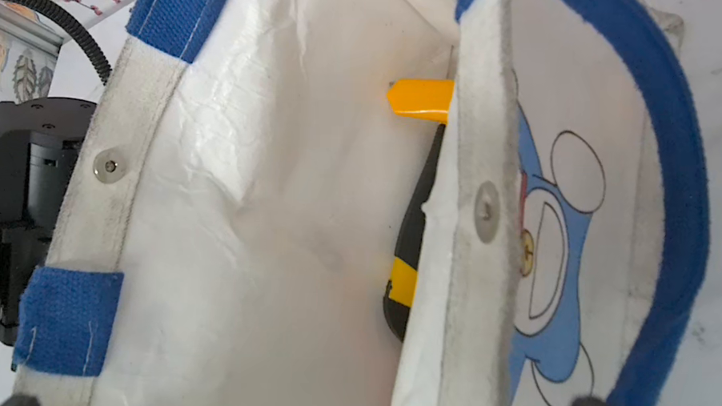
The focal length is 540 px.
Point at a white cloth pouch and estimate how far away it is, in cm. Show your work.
Position in the image: (182, 323)
Edge pixels: (87, 140), (702, 155)
Size in pixels = √((702 − 87)² + (155 − 140)²) = 615 px
Real size ≈ 26.4 cm
Distance = focal length × real size / size in pixels = 540 × 26.4 / 615 = 23.2 cm
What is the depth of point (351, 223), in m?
0.34
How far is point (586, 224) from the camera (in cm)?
28.1
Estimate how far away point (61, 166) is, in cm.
27.8
